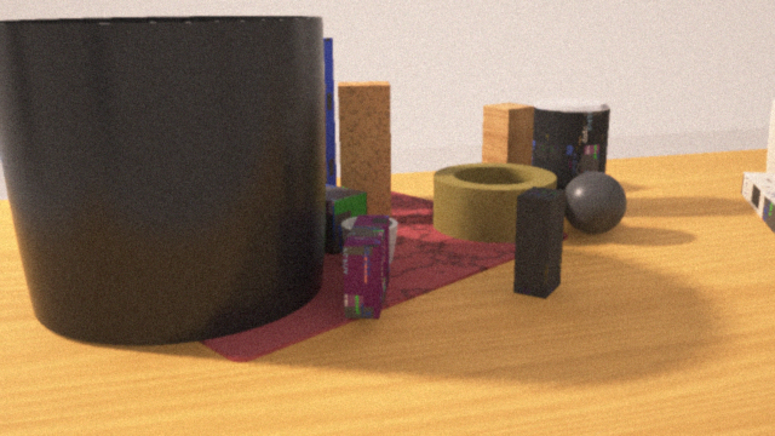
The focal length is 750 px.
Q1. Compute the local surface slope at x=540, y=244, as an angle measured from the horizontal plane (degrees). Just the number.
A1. 90

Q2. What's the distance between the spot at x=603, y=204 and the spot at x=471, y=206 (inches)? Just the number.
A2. 4.5

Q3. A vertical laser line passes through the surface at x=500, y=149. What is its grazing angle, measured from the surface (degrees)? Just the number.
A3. 0

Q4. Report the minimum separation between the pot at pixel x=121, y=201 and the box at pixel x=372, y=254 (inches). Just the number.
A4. 0.9

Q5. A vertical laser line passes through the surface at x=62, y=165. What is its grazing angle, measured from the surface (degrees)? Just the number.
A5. 1

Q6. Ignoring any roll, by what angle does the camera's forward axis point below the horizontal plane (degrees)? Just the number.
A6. 16

